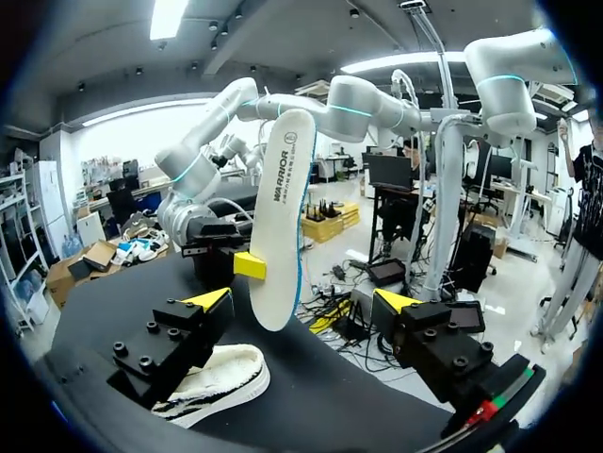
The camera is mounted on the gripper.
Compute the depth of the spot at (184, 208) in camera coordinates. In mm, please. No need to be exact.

approximately 334mm

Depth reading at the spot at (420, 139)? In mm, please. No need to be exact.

approximately 770mm

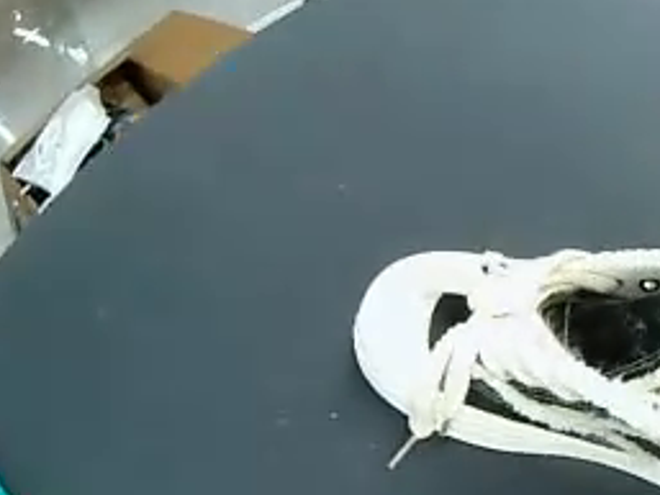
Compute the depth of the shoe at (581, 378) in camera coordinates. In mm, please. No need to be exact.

approximately 189mm

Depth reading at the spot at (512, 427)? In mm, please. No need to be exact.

approximately 235mm

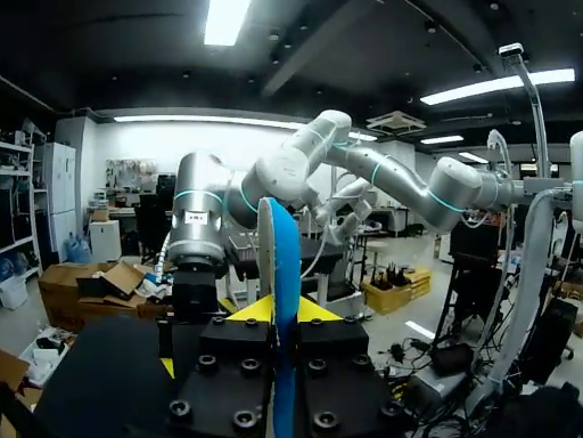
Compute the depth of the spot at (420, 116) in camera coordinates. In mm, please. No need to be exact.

approximately 4480mm

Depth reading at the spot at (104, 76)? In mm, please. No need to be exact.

approximately 2926mm

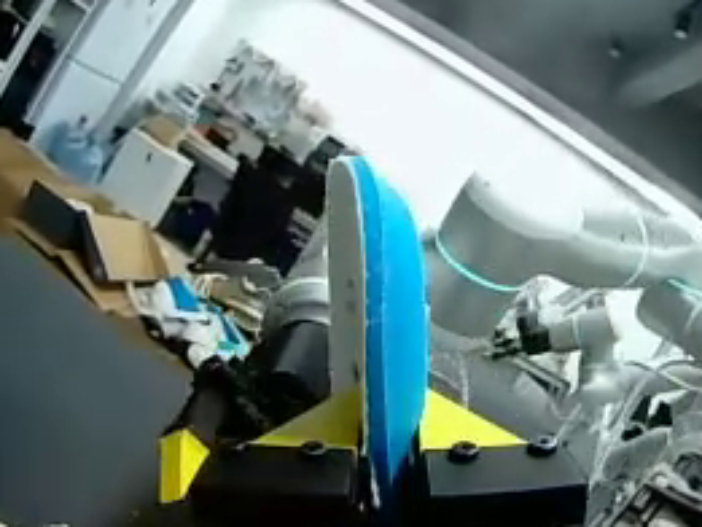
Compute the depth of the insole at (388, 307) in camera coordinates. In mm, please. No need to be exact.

approximately 99mm

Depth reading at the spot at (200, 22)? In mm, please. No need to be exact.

approximately 4673mm

